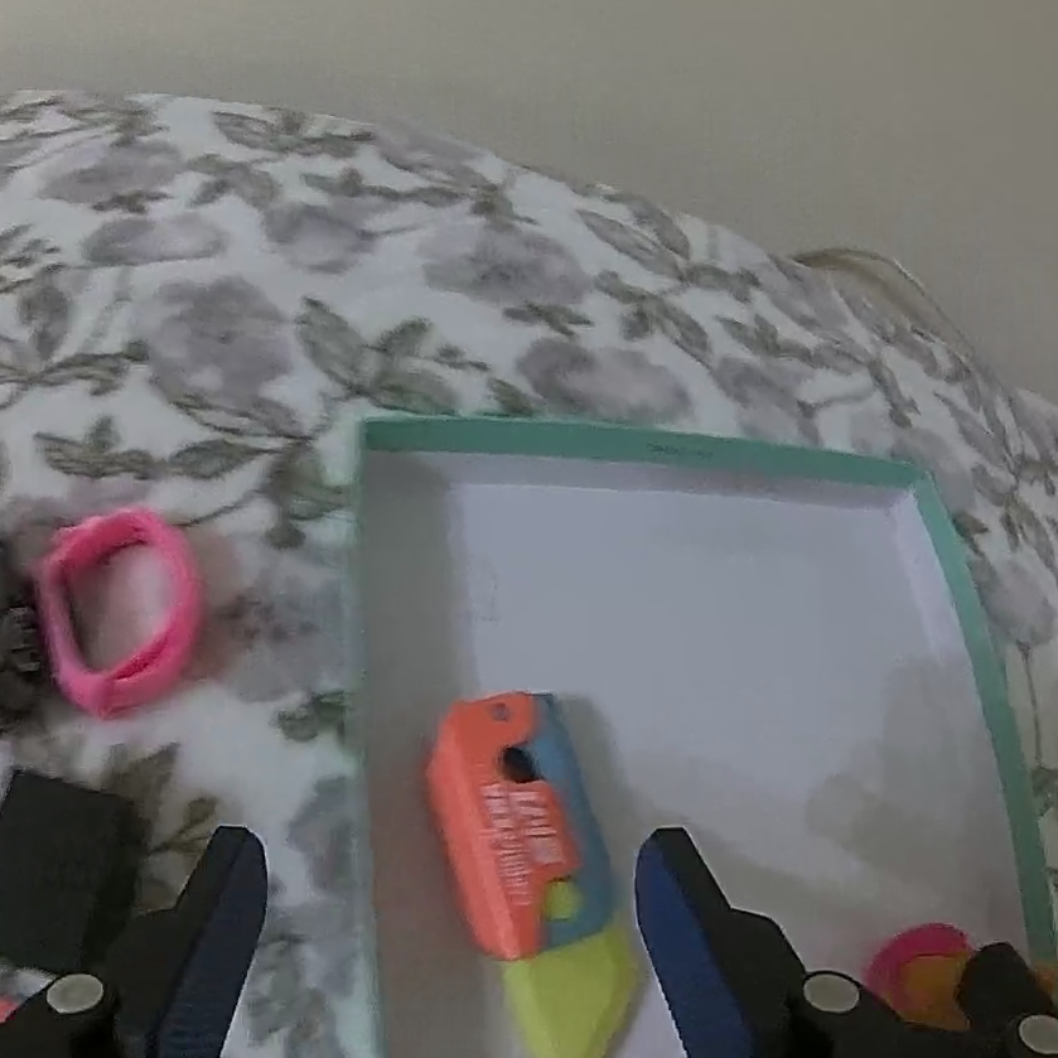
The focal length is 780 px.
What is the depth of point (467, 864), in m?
0.192
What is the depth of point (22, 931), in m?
0.159
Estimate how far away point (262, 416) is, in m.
0.262
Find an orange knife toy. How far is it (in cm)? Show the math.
Position in the image: (530, 877)
Edges: (459, 906), (609, 861)
Size in the image = √((609 - 459)² + (906 - 861)²) = 157 px
Physical size ≈ 4.1 cm
Depth = focal length × physical size / size in the image = 780 × 4.1 / 157 = 20.4 cm
